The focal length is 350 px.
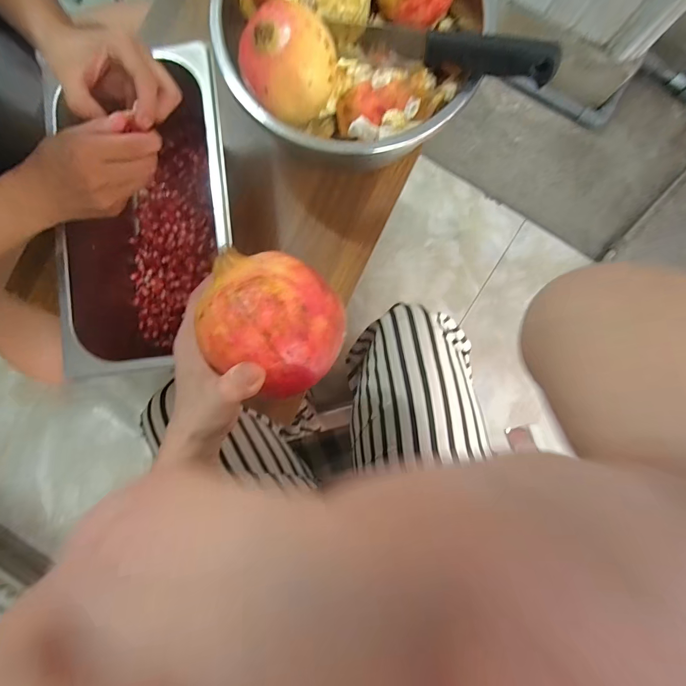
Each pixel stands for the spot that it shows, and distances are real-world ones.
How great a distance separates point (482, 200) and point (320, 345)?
2.818 ft

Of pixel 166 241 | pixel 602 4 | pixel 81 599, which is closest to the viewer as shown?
pixel 166 241

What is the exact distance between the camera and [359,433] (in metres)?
0.503

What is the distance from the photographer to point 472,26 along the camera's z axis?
380mm

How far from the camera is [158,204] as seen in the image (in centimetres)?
42.9

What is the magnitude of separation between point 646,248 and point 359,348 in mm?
860

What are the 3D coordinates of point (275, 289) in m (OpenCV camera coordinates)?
(-0.040, -0.032, 0.208)

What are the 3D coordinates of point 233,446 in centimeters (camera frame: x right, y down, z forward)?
(-14.9, 14.0, 47.5)

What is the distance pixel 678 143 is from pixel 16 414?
184.8 cm

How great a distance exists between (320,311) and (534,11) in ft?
3.355

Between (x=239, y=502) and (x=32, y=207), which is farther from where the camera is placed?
(x=239, y=502)

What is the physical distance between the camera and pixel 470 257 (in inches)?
35.50

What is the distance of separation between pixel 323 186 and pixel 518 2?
78.4 cm

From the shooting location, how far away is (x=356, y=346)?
1.744 feet

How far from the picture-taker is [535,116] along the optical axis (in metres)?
0.907

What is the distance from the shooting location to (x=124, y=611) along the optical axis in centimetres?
51.7

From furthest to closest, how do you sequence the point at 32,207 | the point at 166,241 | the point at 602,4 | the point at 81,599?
the point at 602,4 > the point at 81,599 > the point at 166,241 > the point at 32,207

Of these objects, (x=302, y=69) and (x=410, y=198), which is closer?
(x=302, y=69)

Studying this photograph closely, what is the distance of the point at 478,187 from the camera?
3.029ft

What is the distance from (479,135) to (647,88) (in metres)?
0.457

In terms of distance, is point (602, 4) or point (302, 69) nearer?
point (302, 69)

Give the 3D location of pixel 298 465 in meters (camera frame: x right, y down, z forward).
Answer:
(-0.066, 0.184, 0.524)

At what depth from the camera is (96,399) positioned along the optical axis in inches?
39.18
